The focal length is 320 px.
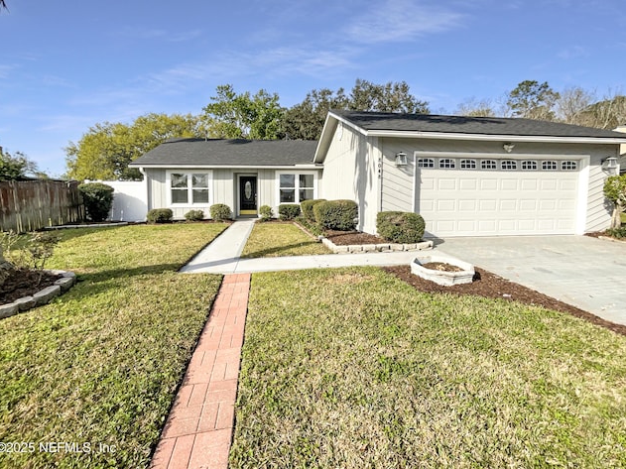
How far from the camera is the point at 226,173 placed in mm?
15360

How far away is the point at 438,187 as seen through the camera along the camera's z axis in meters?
9.58

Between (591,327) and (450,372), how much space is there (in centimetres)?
216

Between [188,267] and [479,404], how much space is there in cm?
565

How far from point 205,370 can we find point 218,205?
12716 millimetres

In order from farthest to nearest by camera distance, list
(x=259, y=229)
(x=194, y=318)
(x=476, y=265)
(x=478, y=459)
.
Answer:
(x=259, y=229) → (x=476, y=265) → (x=194, y=318) → (x=478, y=459)

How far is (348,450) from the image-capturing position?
1978 millimetres

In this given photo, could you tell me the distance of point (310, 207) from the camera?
13.3 m

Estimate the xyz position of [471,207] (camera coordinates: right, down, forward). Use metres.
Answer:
(4.83, -0.82, 9.81)

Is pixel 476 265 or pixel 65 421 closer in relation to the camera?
pixel 65 421

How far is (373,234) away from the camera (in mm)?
9495

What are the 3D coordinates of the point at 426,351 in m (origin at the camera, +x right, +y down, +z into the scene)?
(1.10, 1.14, 3.13)

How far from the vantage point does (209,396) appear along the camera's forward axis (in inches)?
99.5

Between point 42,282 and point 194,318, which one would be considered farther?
point 42,282

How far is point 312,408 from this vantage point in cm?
235

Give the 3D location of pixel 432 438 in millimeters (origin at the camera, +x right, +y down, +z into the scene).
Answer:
(762, 1308, 2062)

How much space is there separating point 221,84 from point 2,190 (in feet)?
71.6

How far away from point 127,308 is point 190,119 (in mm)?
33917

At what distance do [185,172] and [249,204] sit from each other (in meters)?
3.57

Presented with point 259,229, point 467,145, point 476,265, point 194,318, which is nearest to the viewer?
point 194,318

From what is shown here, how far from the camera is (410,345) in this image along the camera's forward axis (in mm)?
3244

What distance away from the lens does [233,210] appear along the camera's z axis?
15.6m

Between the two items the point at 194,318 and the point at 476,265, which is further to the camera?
the point at 476,265
